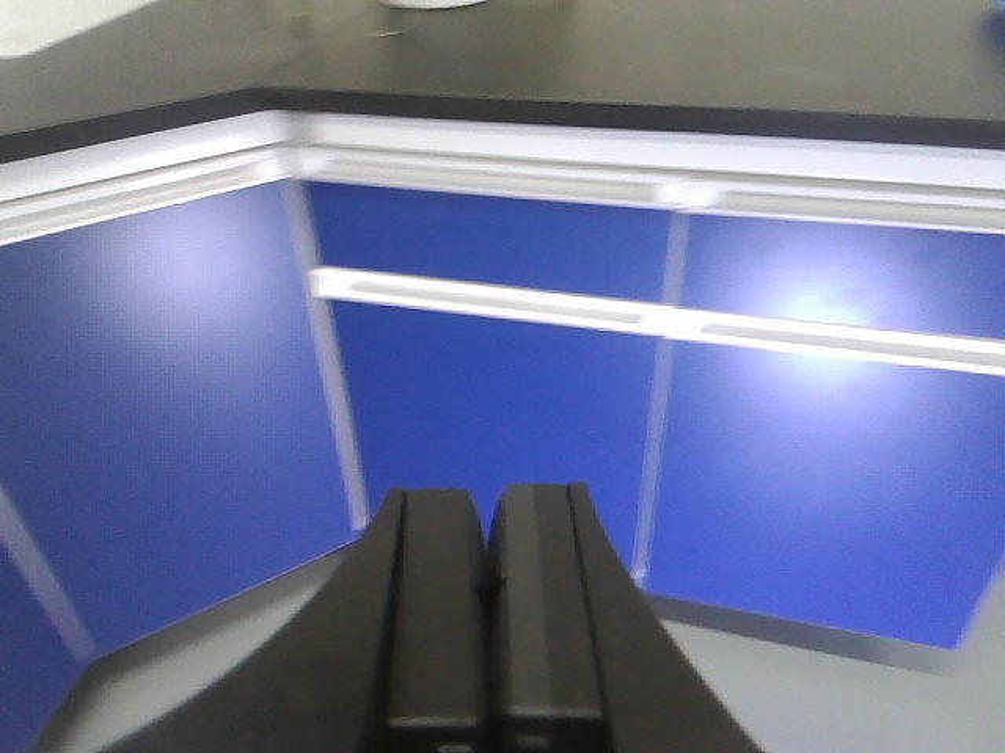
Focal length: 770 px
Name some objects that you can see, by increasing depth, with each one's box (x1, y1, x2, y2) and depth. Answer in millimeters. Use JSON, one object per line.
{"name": "dark blue object", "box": [311, 184, 671, 300], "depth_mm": 757}
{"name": "dark blue object", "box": [647, 344, 1005, 648], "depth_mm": 866}
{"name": "blue kitchen cabinet", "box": [0, 184, 352, 653], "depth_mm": 874}
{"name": "blue kitchen cabinet", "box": [334, 303, 656, 562], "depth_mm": 926}

